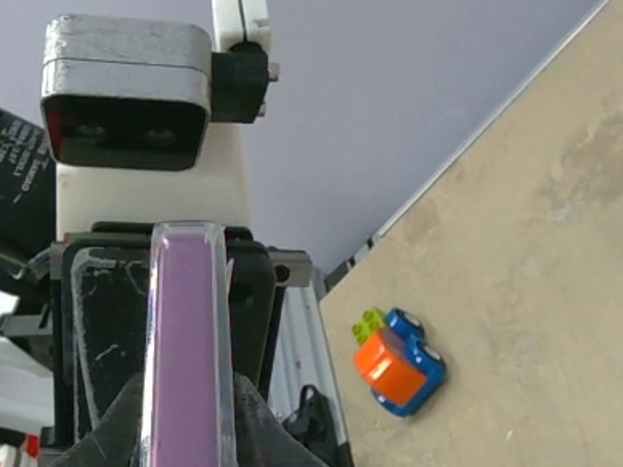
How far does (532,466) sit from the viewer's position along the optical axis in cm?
46.6

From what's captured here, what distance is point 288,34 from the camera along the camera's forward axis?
0.683 metres

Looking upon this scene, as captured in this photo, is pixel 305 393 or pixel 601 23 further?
pixel 305 393

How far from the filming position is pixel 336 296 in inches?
29.93

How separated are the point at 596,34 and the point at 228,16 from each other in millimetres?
523

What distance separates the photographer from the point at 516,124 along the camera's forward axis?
0.656 meters

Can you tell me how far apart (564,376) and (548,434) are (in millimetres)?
40

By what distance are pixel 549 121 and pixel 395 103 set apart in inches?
6.23

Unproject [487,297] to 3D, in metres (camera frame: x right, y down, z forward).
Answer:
(0.135, 0.052, 0.576)

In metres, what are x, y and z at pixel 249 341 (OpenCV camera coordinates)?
(-0.018, 0.031, 0.198)

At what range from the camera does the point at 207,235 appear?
0.363 feet

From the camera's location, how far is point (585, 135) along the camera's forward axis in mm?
581

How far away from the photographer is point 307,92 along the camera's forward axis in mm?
716

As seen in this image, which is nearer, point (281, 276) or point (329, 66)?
point (281, 276)

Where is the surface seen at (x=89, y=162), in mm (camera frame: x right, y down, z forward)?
(-64, -20, 195)

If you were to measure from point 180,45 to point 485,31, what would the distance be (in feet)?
1.865

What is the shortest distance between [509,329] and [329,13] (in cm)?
33.3

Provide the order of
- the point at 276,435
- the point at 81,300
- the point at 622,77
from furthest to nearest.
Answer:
the point at 622,77
the point at 81,300
the point at 276,435

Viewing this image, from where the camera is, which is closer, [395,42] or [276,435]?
[276,435]

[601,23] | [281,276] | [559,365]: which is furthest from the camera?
[601,23]

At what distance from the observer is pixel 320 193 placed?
0.783 metres

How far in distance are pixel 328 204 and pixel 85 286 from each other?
0.613m

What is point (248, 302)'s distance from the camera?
7.79 inches
